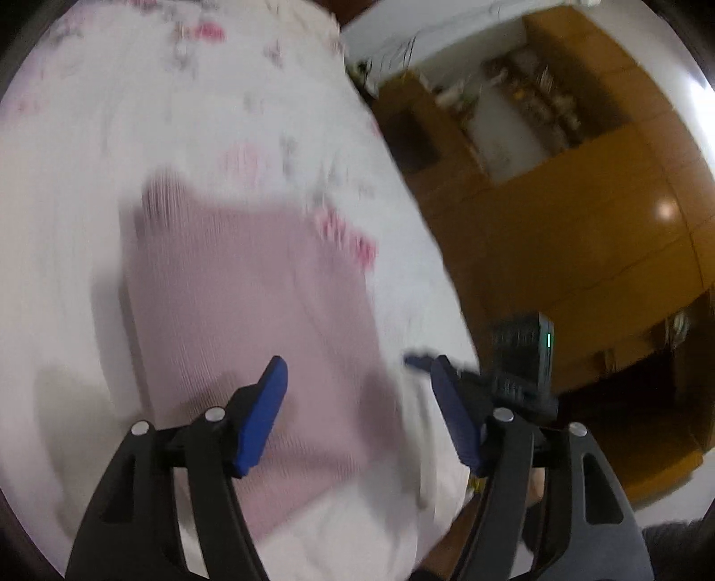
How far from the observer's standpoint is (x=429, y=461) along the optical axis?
28.6cm

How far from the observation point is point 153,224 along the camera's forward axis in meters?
0.166

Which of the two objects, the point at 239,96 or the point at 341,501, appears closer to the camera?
the point at 341,501

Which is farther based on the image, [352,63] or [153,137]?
[352,63]

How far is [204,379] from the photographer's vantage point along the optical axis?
6.16 inches

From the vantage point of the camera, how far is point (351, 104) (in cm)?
67.9

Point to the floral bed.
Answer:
[134, 112]

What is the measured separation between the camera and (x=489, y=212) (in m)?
1.427

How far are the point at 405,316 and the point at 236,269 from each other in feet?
0.786

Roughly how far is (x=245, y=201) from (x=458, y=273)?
1.516 meters

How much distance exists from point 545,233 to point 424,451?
1.456 m

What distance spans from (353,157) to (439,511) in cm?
60.1

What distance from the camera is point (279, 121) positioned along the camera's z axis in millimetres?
343

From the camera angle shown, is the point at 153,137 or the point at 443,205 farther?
the point at 443,205

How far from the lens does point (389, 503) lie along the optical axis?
0.214 m

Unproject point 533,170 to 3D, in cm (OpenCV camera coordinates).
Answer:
(101.3, -71.8, 123.5)

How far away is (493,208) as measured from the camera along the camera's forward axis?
141.0cm

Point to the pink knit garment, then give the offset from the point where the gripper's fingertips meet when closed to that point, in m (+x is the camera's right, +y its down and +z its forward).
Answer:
(250, 304), offset (-0.087, -0.026, 0.079)

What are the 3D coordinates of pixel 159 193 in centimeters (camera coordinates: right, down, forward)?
(-17.0, -8.6, 17.7)
